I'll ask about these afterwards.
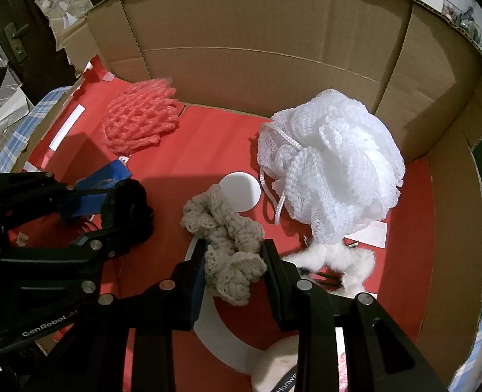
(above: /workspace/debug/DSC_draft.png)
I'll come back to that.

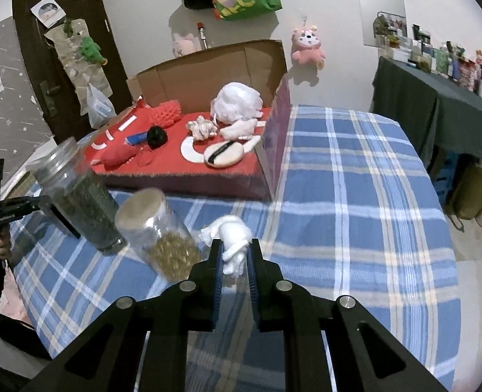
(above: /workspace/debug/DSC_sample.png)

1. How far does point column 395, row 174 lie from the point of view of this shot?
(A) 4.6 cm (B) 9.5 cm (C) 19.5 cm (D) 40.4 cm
(C) 19.5 cm
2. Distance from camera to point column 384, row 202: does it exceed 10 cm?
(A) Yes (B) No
(A) Yes
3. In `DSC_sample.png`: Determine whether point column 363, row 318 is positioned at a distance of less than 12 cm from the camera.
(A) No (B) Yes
(B) Yes
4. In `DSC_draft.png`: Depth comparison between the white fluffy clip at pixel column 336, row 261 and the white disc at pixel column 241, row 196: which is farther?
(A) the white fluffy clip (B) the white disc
(B) the white disc
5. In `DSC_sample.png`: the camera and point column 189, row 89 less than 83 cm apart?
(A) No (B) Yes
(B) Yes
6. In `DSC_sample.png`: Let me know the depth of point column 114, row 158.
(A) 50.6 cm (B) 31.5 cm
(B) 31.5 cm
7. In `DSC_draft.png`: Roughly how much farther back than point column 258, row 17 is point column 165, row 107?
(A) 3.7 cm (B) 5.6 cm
(B) 5.6 cm
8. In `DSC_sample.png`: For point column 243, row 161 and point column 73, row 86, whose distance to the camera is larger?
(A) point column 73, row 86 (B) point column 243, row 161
(A) point column 73, row 86
